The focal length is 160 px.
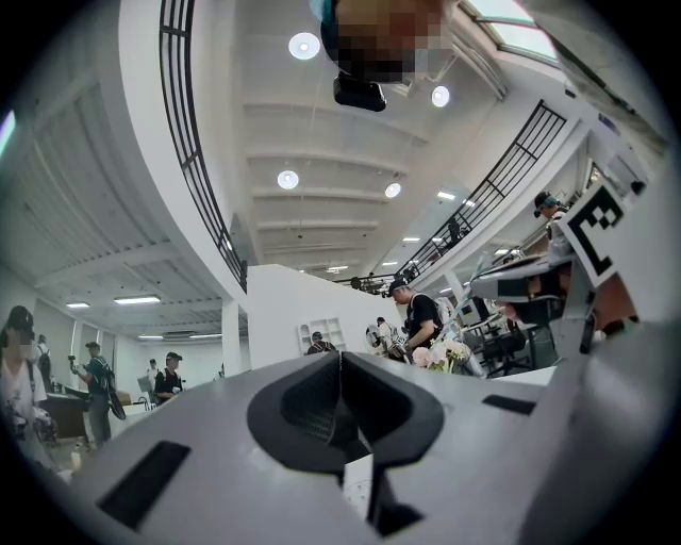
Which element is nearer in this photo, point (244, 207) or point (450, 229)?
point (244, 207)

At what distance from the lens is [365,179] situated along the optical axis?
5.840 metres

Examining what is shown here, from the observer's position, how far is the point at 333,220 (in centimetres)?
726.3

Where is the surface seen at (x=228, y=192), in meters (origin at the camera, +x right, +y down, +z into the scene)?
(-2.839, -2.028, 3.333)

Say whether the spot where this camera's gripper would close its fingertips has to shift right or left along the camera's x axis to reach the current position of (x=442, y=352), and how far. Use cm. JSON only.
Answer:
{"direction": "right", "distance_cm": 32.8}

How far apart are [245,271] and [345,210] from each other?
191.44 inches

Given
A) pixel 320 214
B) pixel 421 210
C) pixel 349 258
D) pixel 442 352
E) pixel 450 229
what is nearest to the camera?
pixel 442 352

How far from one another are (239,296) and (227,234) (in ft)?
4.487

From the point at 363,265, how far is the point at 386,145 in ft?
23.390

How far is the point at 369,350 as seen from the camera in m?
3.858

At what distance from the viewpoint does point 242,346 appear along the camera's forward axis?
491.0 centimetres

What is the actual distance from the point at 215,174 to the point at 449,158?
22.331 feet

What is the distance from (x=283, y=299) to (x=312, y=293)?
77.5 centimetres

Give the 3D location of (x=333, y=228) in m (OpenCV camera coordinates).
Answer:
(-0.339, -2.105, 7.524)

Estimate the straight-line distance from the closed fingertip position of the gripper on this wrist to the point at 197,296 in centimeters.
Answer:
414.5

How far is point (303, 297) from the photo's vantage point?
13.615ft

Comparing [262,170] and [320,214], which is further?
[320,214]

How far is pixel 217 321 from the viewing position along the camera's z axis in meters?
4.343

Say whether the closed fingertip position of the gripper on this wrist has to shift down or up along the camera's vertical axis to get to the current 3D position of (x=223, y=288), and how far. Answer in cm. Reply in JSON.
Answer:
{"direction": "down", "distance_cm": 23.0}

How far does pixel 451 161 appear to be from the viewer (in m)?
4.197

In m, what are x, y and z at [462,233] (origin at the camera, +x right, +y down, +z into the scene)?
(4.247, -1.351, 4.761)

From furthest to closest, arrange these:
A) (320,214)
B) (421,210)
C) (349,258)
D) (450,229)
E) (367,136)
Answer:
(349,258) > (320,214) > (421,210) > (450,229) > (367,136)

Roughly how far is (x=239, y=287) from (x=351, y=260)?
7851 millimetres

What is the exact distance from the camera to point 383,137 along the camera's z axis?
4.359 m

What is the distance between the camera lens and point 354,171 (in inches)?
213.90

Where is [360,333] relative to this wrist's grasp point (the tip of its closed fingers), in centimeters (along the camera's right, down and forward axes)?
(50.1, 155.4, 391.5)

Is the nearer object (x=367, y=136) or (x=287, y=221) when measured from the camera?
(x=367, y=136)
